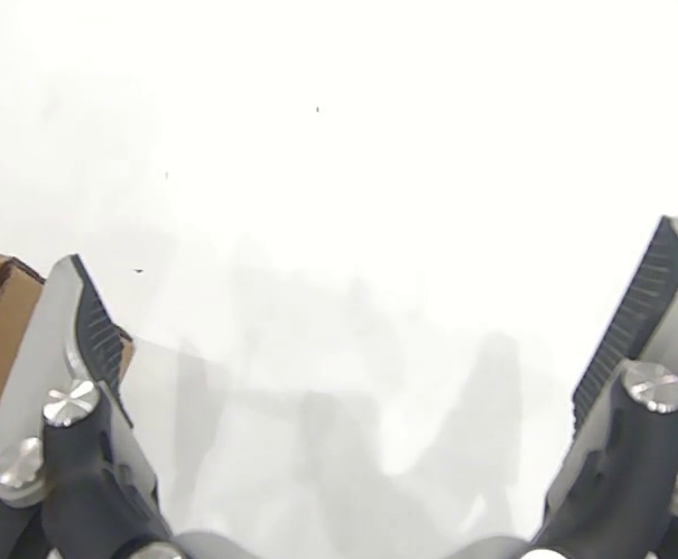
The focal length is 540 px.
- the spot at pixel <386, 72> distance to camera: 26.8 centimetres
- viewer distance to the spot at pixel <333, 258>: 22.8 centimetres
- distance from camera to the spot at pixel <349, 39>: 27.6 centimetres
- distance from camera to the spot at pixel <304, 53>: 27.3 centimetres
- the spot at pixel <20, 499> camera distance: 8.0 centimetres
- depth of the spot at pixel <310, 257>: 22.8 centimetres
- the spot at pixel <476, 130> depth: 25.3 centimetres
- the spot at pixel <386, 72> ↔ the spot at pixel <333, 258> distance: 10.8 centimetres
